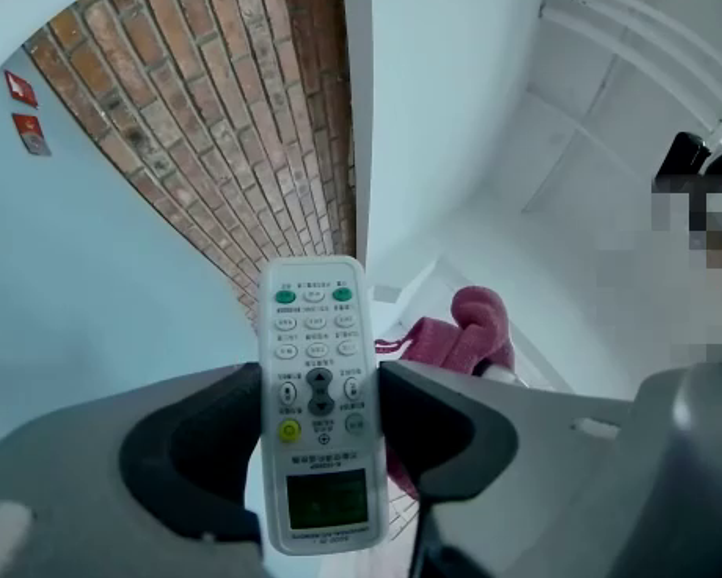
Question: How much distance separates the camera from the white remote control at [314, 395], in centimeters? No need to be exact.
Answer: 9 cm

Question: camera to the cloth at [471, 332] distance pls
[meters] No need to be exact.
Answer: 0.12 m

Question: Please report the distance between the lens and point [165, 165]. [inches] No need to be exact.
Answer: 15 in

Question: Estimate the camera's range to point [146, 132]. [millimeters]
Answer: 303 mm

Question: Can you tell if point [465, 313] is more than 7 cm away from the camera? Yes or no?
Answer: Yes

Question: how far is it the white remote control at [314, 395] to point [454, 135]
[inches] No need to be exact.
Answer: 53 in

